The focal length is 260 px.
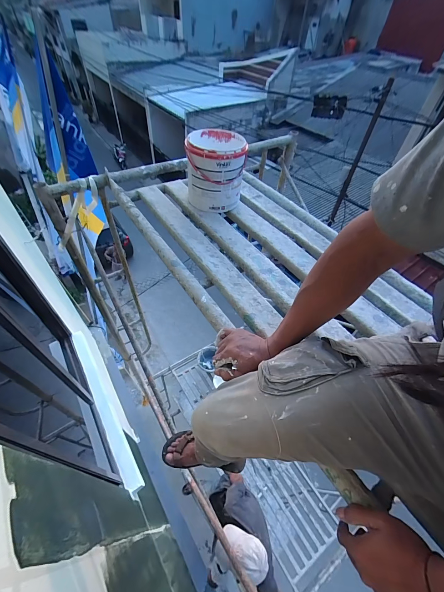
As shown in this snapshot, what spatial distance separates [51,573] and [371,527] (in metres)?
0.531

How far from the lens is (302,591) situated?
1.688 meters

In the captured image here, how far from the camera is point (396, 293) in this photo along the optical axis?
2.222 ft

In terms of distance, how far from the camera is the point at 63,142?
2.209m

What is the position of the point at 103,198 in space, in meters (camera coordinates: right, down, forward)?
(-0.484, -0.399, 1.040)

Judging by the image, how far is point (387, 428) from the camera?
1.157ft

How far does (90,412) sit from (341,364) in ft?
4.933

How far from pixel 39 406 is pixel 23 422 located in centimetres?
12.1

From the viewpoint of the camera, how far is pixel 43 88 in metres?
1.849

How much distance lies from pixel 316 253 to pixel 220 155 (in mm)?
390

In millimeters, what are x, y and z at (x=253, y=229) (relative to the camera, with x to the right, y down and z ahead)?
(99, -212, 814)

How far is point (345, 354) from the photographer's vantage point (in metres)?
0.394

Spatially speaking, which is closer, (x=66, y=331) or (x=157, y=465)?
(x=66, y=331)

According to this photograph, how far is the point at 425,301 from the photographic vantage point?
66.8cm

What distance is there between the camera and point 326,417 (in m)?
0.365

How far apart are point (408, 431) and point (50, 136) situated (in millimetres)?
2794

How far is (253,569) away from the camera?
1.156 meters

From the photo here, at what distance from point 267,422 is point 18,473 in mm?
494

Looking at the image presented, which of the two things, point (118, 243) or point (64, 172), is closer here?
point (118, 243)

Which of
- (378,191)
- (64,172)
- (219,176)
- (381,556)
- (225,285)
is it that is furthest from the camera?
(64,172)

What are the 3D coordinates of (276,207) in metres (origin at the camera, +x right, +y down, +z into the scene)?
(0.195, -0.316, 0.908)

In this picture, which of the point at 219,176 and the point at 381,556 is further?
the point at 219,176

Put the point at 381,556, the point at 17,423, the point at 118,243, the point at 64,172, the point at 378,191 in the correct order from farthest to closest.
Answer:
the point at 64,172 → the point at 17,423 → the point at 118,243 → the point at 381,556 → the point at 378,191
